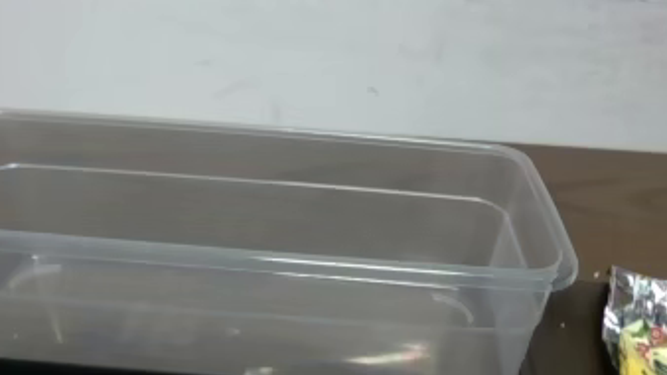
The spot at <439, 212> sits 0.38 m from the camera.
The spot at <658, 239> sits 0.48 m from the camera.
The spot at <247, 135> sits 0.38 m from the camera.
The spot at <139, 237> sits 0.40 m from the camera.
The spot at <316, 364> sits 0.29 m from the camera.
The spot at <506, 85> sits 0.60 m from the camera.
